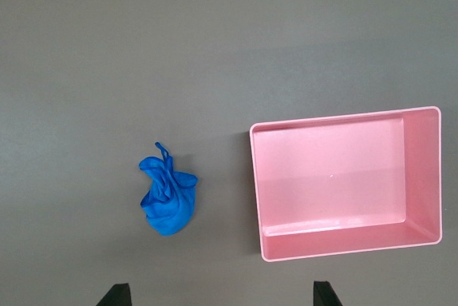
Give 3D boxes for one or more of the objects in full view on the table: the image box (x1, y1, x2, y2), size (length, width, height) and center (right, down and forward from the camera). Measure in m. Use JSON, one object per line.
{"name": "blue cloth bag", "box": [139, 142, 198, 236], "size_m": [0.174, 0.101, 0.051], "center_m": [-0.117, 0.073, 0.597]}
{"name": "pink plastic bin", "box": [251, 107, 442, 261], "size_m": [0.329, 0.248, 0.075], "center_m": [0.216, 0.054, 0.574]}

